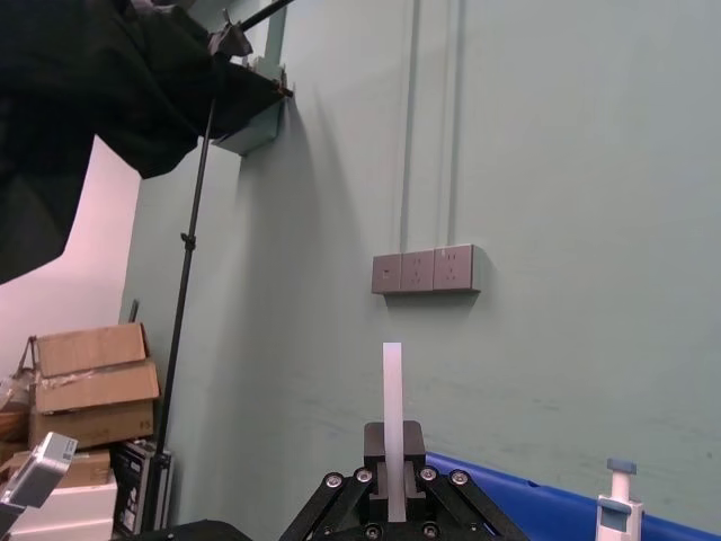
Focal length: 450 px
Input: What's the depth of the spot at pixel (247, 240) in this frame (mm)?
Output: about 1531 mm
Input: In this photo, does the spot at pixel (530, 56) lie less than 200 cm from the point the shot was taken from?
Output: yep
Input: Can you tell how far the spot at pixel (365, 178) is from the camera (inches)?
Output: about 45 in
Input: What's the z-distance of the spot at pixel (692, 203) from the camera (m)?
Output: about 0.63 m
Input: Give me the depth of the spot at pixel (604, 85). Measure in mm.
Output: about 738 mm
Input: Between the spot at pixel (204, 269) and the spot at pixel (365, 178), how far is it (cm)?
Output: about 91 cm
